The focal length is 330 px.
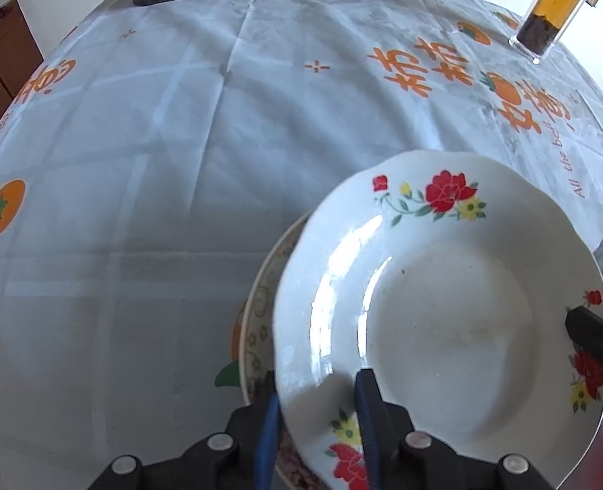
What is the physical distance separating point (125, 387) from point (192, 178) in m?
0.13

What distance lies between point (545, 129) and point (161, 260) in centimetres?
38.3

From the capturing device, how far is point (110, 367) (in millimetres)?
145

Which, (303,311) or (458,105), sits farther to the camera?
(458,105)

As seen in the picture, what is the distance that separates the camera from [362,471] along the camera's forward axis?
9.3 cm

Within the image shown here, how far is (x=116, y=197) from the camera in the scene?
0.622 ft

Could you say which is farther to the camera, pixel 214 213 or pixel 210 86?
pixel 210 86

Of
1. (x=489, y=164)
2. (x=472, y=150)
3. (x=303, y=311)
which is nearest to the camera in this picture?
(x=303, y=311)

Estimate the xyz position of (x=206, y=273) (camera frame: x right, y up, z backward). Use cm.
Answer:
(-5.2, -1.4, -17.1)

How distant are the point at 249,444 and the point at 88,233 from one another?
176 mm

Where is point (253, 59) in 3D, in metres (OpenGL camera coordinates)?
(-0.044, 0.169, -0.257)

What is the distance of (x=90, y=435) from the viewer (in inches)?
5.00

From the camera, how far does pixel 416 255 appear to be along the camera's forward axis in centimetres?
14.5

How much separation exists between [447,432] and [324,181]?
15.7 cm

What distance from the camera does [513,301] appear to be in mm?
139

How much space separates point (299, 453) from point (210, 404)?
6.9 cm

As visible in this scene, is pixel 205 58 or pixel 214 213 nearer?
pixel 214 213

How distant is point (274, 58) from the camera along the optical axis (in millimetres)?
259

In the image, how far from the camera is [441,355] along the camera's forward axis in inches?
5.10

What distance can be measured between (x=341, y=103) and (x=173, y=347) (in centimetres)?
20.6

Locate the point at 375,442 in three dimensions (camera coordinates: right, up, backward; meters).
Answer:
(0.019, -0.051, -0.071)

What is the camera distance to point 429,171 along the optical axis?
0.458 feet

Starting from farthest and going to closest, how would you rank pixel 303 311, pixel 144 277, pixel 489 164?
pixel 144 277, pixel 489 164, pixel 303 311
